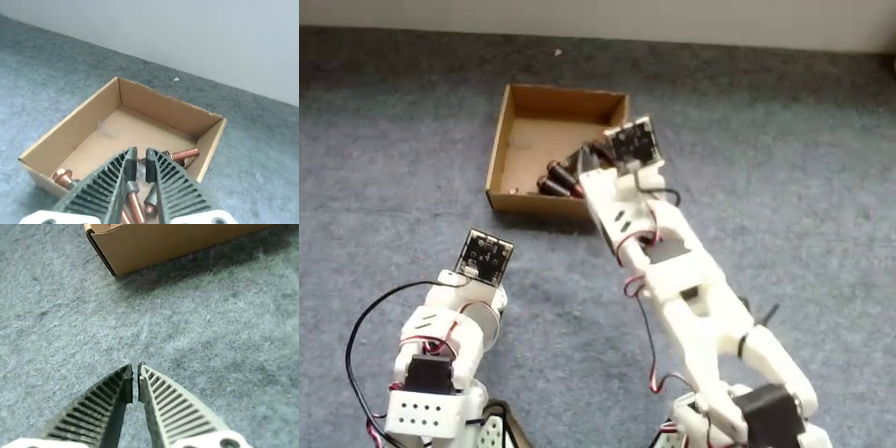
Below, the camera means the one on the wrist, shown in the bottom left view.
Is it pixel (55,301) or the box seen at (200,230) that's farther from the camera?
pixel (55,301)
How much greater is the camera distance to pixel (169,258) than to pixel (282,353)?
39 millimetres
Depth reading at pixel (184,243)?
174 millimetres
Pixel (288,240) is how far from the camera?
170 millimetres
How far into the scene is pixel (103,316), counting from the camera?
184 millimetres
